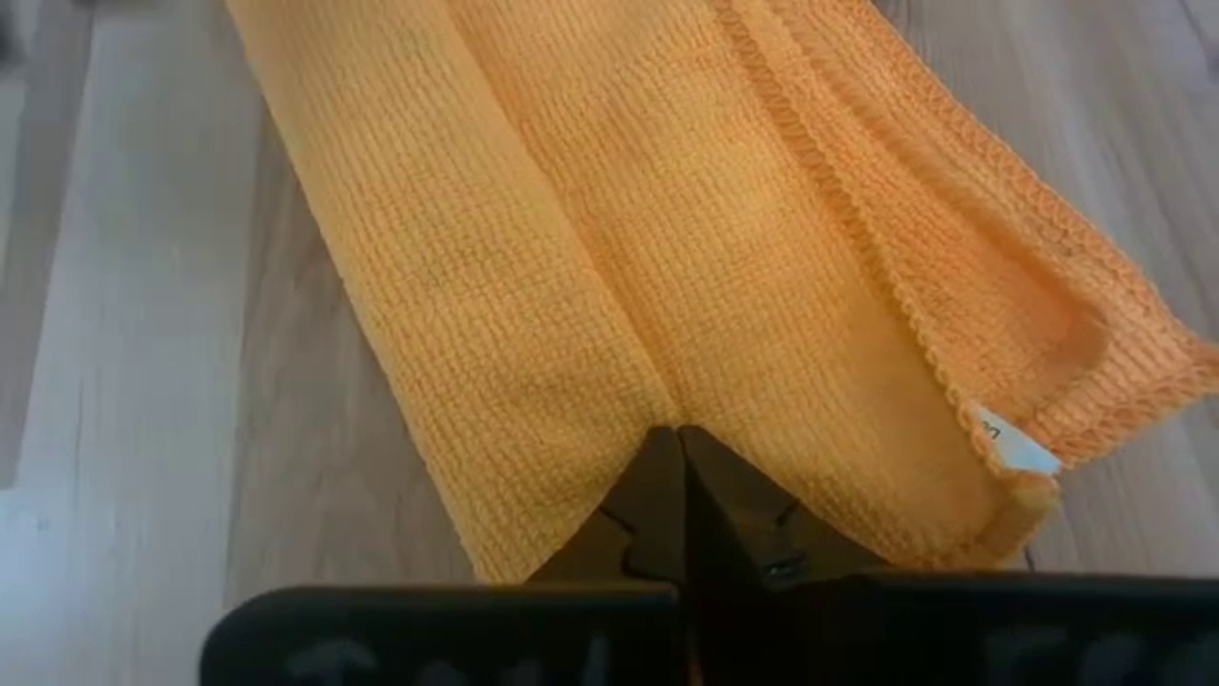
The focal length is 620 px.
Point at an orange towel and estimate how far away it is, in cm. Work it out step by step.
Pixel: (724, 250)
Opposite edges: (347, 291), (1155, 291)
Size in pixels = 1155 - 347 = 808 px
Physical size ~ 13.6 cm
Depth = focal length * physical size / size in pixels = 620 * 13.6 / 808 = 10.4 cm
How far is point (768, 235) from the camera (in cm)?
11.3
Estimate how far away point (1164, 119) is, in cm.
11.0
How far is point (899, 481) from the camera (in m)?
0.10
